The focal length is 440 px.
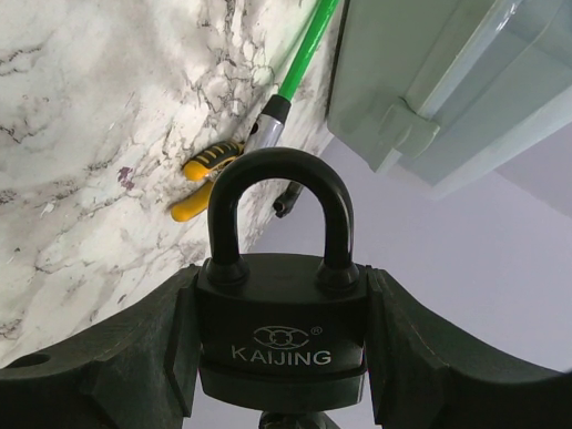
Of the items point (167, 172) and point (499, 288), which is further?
point (499, 288)

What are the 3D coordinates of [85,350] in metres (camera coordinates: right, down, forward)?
(-0.036, 0.025, 0.079)

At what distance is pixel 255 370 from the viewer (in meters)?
0.14

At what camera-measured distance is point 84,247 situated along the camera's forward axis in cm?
24.2

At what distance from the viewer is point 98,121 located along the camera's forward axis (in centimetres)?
18.5

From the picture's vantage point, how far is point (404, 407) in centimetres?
8.6

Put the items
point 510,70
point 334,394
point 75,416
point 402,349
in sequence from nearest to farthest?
point 75,416
point 402,349
point 334,394
point 510,70

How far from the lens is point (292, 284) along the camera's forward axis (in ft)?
0.44

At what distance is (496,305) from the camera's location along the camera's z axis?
83.2 centimetres

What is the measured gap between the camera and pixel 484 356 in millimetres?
73

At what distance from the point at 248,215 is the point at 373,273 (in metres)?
0.47

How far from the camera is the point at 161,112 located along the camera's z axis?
0.23m

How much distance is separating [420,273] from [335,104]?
424mm

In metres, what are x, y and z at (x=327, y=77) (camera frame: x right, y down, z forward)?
(0.049, -0.160, 0.509)

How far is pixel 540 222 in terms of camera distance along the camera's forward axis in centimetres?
87.4

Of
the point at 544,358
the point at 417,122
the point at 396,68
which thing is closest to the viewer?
the point at 396,68

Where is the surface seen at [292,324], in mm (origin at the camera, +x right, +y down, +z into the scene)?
(2, 33, 130)

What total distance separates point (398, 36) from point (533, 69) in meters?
0.11

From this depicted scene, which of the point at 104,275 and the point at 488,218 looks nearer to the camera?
the point at 104,275

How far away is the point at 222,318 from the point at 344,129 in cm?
52.4

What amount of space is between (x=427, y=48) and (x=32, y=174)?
301mm

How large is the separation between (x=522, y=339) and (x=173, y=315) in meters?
0.89

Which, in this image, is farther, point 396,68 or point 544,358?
point 544,358
